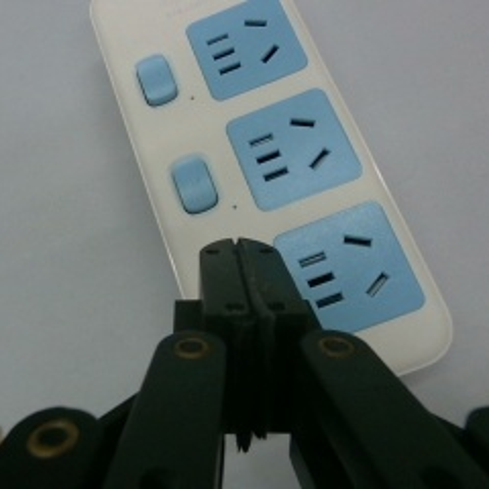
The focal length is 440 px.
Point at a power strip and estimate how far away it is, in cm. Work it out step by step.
Position in the image: (257, 168)
Endpoints: (162, 231), (359, 133)
Apparent size = √((359 − 162)² + (231 − 133)²) = 220 px
True size ≈ 6.9 cm
Depth = focal length × true size / apparent size = 440 × 6.9 / 220 = 13.8 cm
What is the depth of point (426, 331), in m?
0.122
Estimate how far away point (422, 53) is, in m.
0.173
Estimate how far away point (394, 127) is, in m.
0.168
